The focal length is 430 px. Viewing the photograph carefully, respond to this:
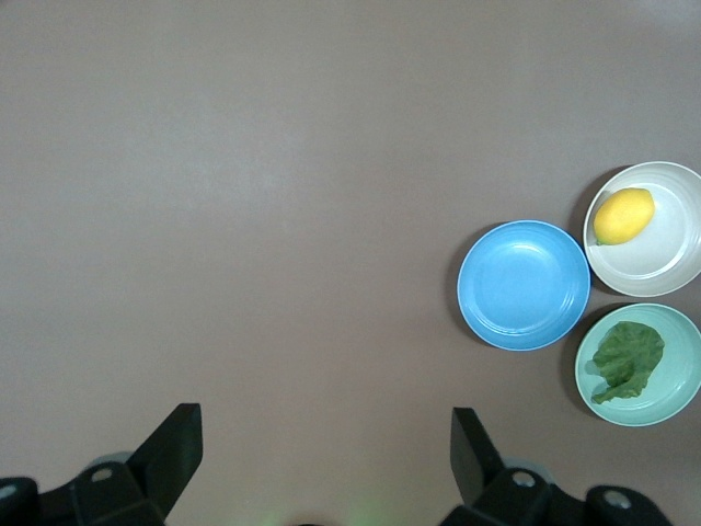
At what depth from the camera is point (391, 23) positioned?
1.978ft

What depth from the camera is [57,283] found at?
66.5cm

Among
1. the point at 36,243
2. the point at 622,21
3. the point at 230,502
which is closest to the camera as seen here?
the point at 622,21

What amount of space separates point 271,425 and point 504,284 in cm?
43.6

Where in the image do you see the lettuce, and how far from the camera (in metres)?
[627, 359], 0.651 metres

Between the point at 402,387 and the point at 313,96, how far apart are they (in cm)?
46.6

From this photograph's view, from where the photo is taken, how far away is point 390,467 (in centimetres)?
70.0

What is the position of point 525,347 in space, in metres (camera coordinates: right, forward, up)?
(0.261, 0.645, -0.122)

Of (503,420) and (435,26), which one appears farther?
(503,420)

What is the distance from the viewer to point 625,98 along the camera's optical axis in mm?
612

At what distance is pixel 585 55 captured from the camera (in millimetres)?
605

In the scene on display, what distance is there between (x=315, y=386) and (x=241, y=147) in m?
0.39

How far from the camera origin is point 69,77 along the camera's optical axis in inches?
24.41

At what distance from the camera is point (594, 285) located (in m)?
0.65

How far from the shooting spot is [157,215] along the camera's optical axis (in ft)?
2.12

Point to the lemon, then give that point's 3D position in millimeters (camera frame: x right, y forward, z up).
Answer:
(623, 215), at (367, 573, 71)

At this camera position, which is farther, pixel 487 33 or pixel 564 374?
pixel 564 374

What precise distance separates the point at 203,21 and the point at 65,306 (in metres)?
0.49

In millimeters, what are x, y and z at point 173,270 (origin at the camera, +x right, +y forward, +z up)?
(-281, 659, -4)
